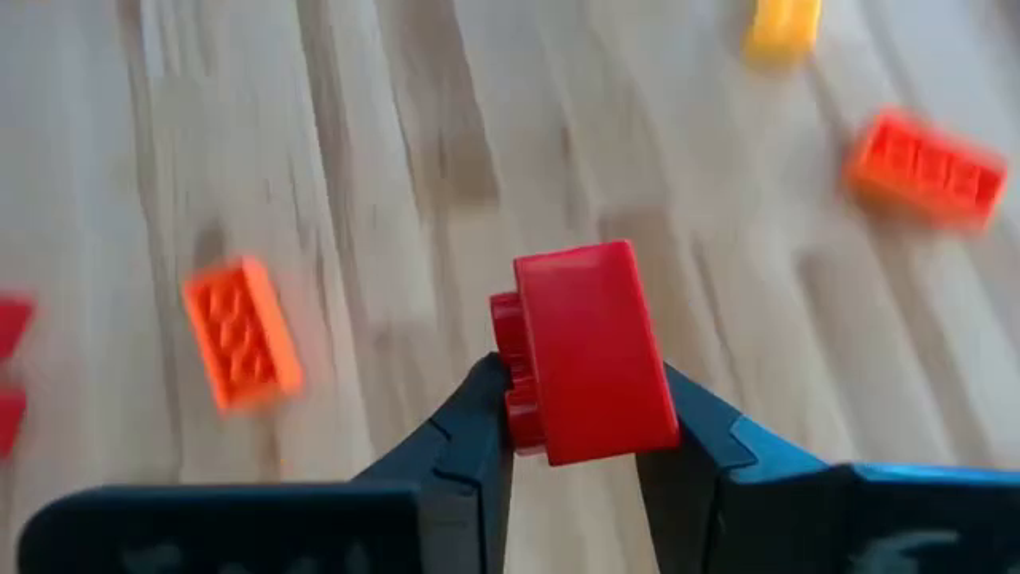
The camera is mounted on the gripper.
- Starting above the shorter red block near (11, 396), does the gripper need to move left in the image to reach the orange-red block near (243, 335)?
- No.
- Would light from a torch held at the shorter red block near (11, 396) have to travel left or right across the picture to reach the orange-red block near (243, 335)?
- Right.
